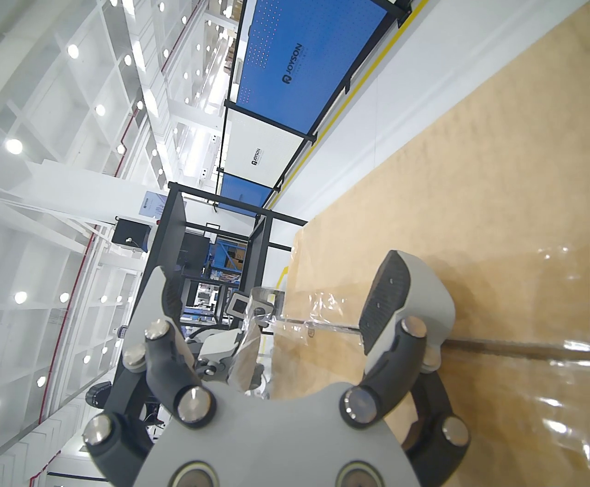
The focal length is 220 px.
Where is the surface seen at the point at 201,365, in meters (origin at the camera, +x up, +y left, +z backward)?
(-0.128, 0.096, -0.235)

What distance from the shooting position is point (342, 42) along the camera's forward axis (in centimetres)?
177.5

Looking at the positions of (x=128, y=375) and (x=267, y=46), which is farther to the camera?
(x=267, y=46)

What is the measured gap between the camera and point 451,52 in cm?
110.5

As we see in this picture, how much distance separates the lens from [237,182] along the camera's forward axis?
10.894 ft

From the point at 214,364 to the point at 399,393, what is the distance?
0.745 feet

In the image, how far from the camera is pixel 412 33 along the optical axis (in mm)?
1453

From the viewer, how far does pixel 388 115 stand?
59.34 inches

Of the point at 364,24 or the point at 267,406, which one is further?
the point at 364,24

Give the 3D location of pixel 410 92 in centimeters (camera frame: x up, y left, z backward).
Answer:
(97.0, -75.3, -135.7)

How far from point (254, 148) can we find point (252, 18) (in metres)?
1.292

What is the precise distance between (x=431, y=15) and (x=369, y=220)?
205.3 centimetres

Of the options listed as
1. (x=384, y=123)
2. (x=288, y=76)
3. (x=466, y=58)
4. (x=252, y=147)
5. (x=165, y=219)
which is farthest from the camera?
(x=252, y=147)

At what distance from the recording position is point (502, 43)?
2.758ft

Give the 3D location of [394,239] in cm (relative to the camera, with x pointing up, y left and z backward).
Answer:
(0.3, -6.7, -14.5)

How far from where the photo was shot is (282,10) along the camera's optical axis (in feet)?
5.174

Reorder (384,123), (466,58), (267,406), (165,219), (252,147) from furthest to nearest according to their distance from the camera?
(252,147)
(384,123)
(466,58)
(165,219)
(267,406)

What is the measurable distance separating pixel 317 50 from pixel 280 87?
0.468 metres

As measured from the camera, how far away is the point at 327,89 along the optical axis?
7.091 feet

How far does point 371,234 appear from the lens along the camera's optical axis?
159 mm

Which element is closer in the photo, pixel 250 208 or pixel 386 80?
pixel 250 208

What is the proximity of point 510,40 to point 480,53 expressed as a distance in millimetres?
136

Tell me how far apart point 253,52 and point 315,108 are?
0.812 meters
